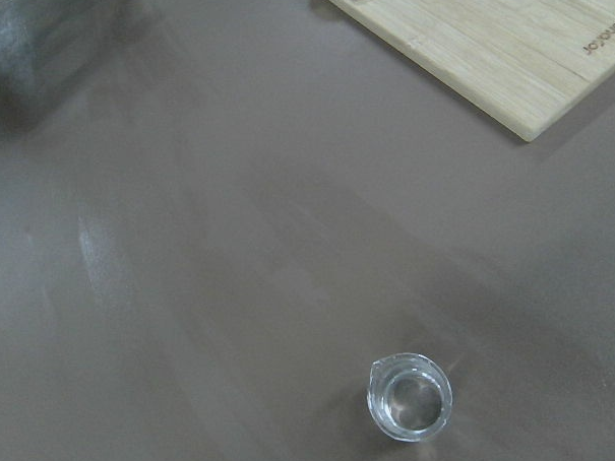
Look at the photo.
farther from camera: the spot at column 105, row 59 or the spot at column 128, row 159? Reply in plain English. The more distant is the spot at column 105, row 59.
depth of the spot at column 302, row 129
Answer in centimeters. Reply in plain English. That's 46.2 centimetres.
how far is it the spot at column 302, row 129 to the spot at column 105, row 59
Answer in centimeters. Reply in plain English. Somewhere around 31.4 centimetres.
